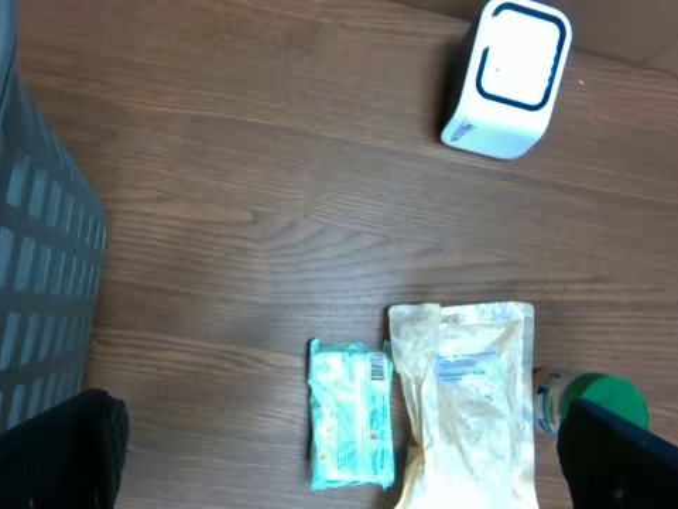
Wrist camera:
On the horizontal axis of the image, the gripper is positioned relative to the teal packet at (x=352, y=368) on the left.
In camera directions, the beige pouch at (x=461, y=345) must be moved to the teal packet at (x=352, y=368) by 10 centimetres left, 2 centimetres down and 2 centimetres back.
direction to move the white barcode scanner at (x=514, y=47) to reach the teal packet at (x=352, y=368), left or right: left
